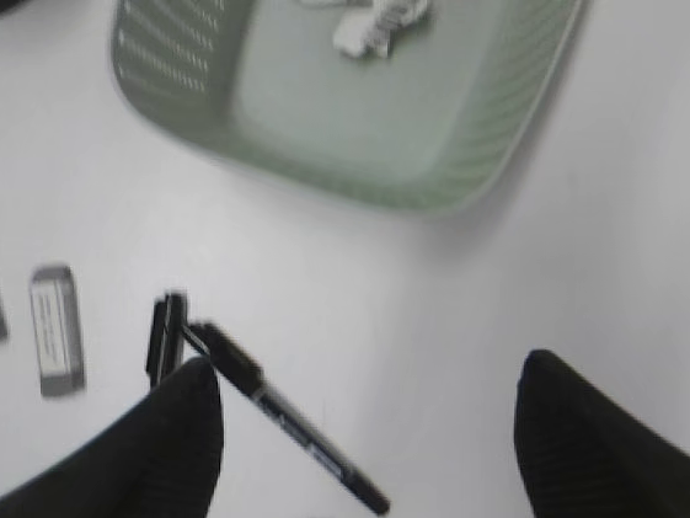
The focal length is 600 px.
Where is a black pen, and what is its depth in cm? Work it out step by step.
Location: (212, 343)
Edge pixels: (190, 323), (389, 506)
Span in pixels = √((389 - 190)² + (506 - 323)²) = 270 px
True span ≈ 13.6 cm
Depth = focal length × true span / span in pixels = 600 × 13.6 / 270 = 30.2 cm
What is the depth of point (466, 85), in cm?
29.6
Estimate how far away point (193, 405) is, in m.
0.101
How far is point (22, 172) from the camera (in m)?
0.291
